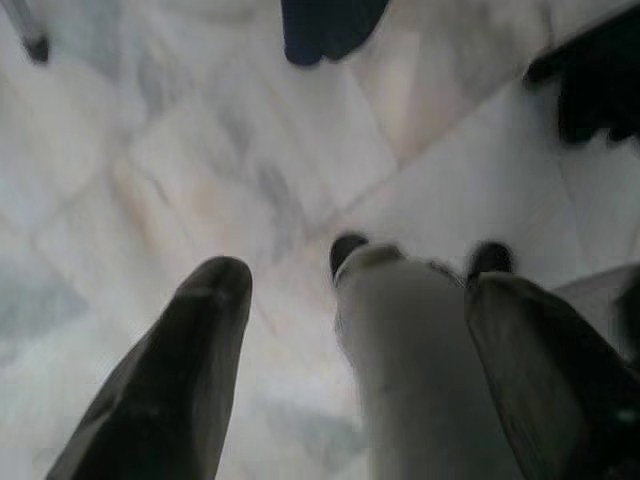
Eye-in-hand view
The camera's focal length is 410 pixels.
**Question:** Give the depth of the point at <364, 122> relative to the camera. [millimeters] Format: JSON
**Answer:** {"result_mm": 612}

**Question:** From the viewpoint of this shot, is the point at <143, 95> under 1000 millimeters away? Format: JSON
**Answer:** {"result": true}

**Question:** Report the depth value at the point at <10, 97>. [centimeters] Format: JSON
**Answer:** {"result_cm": 60.6}

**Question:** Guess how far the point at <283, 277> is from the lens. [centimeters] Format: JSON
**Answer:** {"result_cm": 62.7}

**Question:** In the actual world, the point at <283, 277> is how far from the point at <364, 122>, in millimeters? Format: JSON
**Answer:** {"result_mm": 266}

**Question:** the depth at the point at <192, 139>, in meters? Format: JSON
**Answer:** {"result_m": 0.613}

